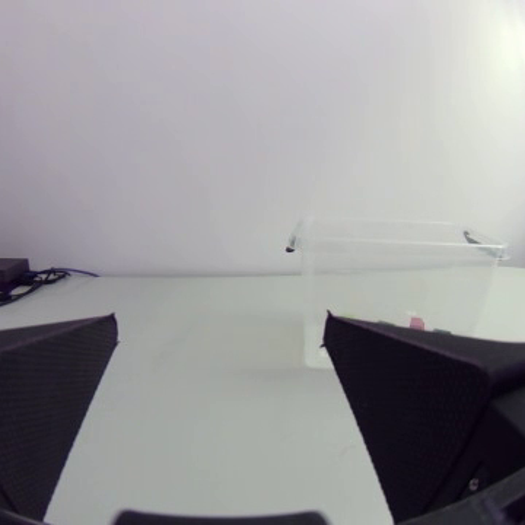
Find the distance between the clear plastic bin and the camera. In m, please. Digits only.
0.328

